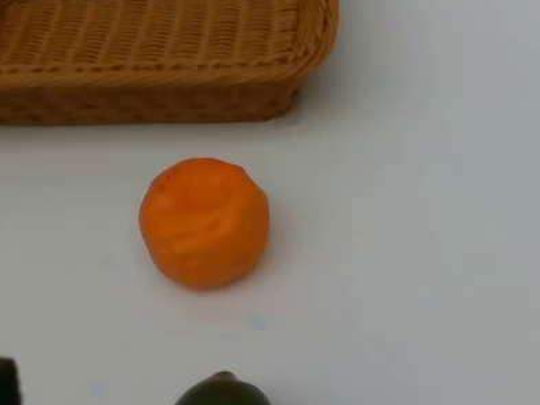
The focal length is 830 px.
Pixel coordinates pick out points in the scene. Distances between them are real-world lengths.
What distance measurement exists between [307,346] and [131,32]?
0.31 metres

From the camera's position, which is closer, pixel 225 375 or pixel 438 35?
pixel 225 375

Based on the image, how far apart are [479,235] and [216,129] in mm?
189

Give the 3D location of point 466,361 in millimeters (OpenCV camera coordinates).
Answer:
(98, 80, 420)

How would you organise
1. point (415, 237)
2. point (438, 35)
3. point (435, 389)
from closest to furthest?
1. point (435, 389)
2. point (415, 237)
3. point (438, 35)

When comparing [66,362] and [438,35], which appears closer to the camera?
[66,362]

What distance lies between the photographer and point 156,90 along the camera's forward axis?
20.48 inches

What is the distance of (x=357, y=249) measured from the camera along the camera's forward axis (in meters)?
0.47

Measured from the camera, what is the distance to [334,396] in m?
0.41

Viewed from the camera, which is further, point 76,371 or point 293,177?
point 293,177

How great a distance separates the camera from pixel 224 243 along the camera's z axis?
1.407 feet

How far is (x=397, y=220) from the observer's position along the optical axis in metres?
0.48

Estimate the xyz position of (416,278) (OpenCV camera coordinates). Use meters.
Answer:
(0.080, 0.042, 0.457)

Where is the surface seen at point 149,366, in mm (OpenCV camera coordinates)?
(-62, 85, 438)

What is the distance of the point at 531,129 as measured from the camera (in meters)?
0.52

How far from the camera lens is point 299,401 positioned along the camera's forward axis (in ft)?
1.36

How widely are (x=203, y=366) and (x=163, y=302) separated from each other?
0.05 m

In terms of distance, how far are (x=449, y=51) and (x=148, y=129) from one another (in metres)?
0.22

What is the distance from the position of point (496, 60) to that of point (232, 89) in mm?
189

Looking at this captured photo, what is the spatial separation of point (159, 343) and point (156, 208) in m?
0.07

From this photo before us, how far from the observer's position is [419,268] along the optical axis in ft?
1.51

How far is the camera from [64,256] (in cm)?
49.4

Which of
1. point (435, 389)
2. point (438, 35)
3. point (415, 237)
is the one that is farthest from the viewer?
point (438, 35)
